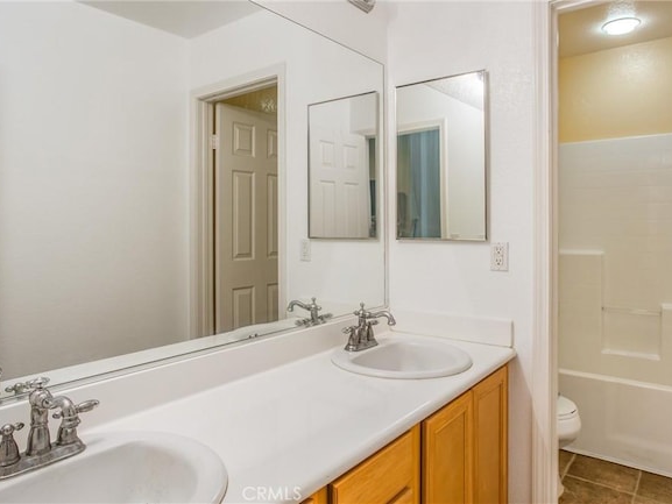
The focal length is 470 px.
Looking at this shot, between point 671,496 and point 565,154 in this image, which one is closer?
point 671,496

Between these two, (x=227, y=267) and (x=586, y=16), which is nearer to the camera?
(x=227, y=267)

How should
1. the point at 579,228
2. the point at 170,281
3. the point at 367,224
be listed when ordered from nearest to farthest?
the point at 170,281 < the point at 367,224 < the point at 579,228

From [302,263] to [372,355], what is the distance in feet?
1.40

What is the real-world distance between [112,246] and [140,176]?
0.20 metres

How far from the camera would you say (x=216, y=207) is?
1434 mm

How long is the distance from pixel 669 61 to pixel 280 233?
8.31 feet

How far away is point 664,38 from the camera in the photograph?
8.89 feet

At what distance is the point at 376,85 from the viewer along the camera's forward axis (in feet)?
6.88

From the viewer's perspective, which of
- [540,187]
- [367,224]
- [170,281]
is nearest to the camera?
[170,281]

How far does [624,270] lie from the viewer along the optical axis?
2822 millimetres

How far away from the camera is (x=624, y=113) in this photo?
9.25ft

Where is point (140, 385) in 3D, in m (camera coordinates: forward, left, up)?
(1.13, 0.47, -0.32)

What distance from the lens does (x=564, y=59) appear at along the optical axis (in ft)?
9.82

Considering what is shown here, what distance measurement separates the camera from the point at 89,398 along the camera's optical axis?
103 cm

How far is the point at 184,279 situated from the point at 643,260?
261 centimetres

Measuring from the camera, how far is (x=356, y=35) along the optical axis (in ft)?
6.52

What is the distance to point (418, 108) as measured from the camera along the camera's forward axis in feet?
6.73

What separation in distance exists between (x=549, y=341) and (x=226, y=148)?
135cm

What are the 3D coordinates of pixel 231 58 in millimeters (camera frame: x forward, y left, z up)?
(1478, 330, 607)

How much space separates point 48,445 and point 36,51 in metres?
0.82

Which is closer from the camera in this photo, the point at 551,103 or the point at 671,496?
the point at 551,103

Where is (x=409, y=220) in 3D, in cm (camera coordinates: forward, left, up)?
(208, -32, 14)
